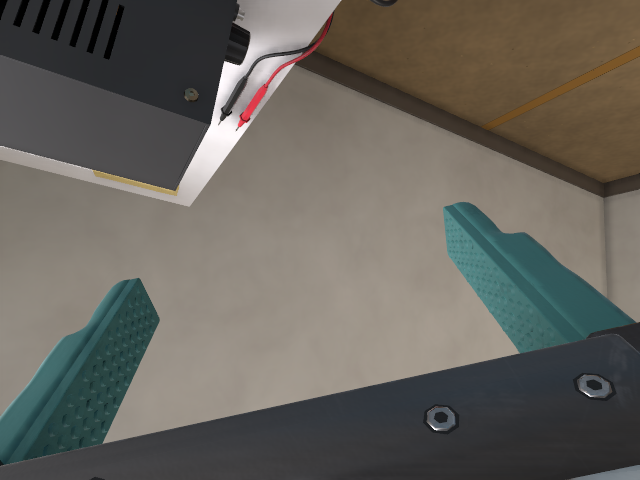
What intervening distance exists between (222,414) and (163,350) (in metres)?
0.242

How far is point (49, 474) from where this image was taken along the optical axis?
63mm

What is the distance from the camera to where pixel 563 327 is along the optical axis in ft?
0.273

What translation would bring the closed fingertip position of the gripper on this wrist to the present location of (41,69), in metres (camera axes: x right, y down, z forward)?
(-0.112, -0.083, 0.027)

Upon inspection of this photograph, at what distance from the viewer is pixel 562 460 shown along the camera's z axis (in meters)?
0.048

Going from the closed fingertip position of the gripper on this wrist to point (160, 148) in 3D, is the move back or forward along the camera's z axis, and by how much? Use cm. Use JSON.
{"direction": "forward", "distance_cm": 9.2}

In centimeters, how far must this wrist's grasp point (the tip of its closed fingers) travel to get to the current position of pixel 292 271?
116.1

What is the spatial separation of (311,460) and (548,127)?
6.590 ft

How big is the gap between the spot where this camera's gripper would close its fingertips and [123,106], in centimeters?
12.4

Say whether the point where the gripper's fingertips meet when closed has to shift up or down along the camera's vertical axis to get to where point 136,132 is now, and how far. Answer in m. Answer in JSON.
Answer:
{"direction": "up", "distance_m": 0.068}

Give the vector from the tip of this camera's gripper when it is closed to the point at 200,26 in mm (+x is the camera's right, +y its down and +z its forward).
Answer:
(-53, -120, 62)

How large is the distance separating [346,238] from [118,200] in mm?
709

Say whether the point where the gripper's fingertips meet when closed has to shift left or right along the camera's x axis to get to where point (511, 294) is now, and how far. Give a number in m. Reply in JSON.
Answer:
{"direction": "right", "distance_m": 0.055}

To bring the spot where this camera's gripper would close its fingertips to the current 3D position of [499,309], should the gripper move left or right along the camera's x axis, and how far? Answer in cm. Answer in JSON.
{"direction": "right", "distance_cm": 5.8}

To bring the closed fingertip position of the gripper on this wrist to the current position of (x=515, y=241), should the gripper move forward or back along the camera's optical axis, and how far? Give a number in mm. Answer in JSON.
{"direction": "back", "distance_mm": 39}

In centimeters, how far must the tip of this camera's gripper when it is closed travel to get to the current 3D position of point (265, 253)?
113.6

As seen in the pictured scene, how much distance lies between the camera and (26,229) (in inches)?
39.75

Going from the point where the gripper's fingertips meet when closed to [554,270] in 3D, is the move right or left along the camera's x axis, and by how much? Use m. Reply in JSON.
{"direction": "right", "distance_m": 0.065}

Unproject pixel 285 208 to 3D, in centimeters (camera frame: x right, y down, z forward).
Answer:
(-11.1, -10.1, 133.1)

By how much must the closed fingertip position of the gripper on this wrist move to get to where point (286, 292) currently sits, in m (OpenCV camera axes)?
(-0.095, 0.154, 1.134)
